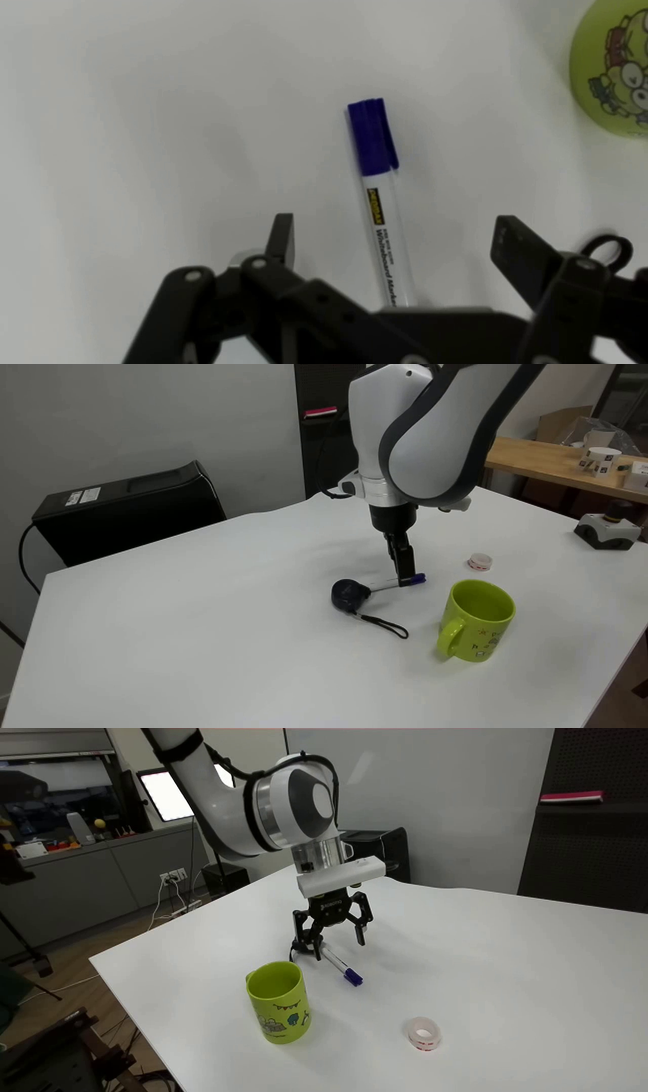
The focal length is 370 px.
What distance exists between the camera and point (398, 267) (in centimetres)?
19.3

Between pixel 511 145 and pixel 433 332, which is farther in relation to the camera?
pixel 511 145

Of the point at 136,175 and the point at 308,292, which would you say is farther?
the point at 136,175

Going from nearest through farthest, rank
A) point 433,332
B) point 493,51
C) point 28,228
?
1. point 433,332
2. point 493,51
3. point 28,228

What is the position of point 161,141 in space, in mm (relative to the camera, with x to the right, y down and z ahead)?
(-89, -23, 201)

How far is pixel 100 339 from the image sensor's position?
0.218 m

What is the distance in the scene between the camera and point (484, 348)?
84mm

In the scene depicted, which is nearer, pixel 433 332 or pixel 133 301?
pixel 433 332

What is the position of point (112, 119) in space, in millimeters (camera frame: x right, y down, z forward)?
(-115, -35, 200)

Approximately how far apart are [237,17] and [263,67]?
0.090 ft

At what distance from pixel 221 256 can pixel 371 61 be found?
5.28 inches

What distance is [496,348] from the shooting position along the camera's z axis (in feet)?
0.274

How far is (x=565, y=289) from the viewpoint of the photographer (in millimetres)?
95

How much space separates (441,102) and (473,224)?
2.71 inches

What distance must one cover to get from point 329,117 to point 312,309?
0.415 feet

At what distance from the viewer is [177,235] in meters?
0.208

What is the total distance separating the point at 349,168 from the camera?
0.199 metres

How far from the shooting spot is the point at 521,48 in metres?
0.188

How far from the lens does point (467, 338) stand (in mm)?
87

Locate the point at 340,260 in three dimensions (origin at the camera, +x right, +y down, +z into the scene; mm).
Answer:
(8, 43, 207)

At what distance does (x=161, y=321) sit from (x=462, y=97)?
0.170 metres

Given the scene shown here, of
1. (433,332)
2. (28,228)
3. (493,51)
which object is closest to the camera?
(433,332)

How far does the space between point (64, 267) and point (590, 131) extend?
11.69 inches
